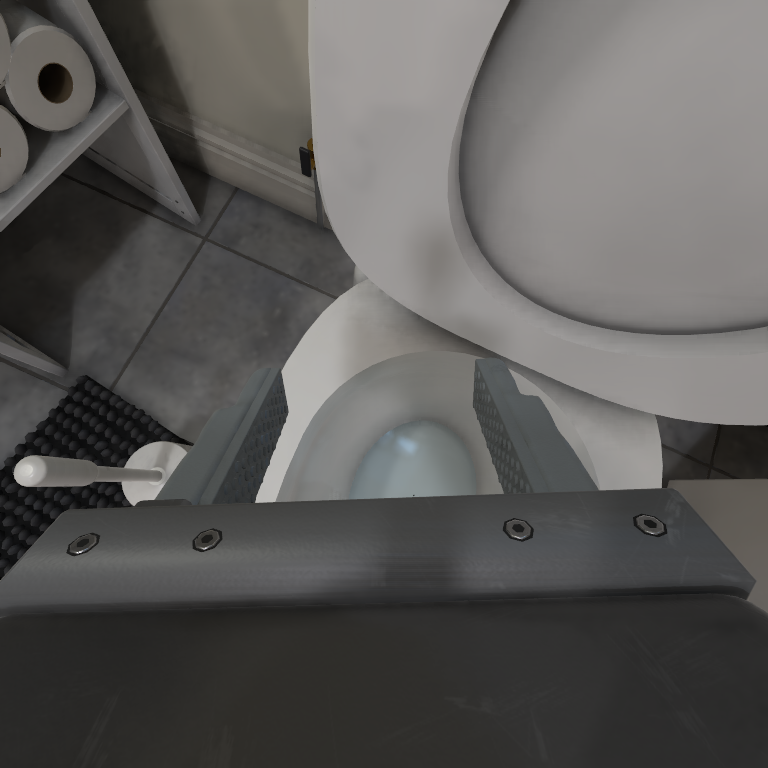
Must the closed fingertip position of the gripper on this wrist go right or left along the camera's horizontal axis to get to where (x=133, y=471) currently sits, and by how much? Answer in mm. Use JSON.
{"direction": "left", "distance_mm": 282}

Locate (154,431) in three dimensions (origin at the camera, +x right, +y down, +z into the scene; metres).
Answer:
(-0.381, 0.079, 0.712)

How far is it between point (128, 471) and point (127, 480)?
0.037 ft

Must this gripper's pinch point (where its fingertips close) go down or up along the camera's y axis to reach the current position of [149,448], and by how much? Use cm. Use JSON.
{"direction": "down", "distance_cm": 8.6}

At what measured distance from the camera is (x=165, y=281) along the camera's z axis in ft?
2.579

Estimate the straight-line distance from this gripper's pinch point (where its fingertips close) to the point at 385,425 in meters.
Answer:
0.370

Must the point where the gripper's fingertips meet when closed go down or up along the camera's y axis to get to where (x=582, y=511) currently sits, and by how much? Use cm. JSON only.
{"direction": "down", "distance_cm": 2.0}

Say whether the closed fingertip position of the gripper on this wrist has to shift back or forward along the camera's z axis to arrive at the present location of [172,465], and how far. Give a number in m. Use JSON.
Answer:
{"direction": "forward", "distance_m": 0.406}

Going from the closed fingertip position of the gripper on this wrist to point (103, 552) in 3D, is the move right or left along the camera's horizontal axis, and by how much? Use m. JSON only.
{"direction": "left", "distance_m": 0.043}

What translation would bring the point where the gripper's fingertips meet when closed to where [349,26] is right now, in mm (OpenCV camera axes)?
(-12, -147, 12)

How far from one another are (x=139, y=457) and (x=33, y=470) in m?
0.251

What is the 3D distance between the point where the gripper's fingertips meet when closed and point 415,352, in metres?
0.224

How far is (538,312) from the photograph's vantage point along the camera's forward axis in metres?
0.314

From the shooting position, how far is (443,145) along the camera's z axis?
8.16 inches

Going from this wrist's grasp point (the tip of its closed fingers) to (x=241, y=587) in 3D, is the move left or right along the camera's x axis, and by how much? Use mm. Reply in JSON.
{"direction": "left", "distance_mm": 19}

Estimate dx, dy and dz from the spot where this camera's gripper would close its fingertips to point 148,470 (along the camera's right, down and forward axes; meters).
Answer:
(-0.289, 0.106, 0.366)

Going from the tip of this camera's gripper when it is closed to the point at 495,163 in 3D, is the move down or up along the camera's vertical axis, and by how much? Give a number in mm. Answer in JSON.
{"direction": "up", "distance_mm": 118}

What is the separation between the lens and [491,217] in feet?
0.860

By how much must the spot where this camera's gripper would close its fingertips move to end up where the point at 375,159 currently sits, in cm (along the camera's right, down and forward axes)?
(-0.3, -12.2, 6.8)
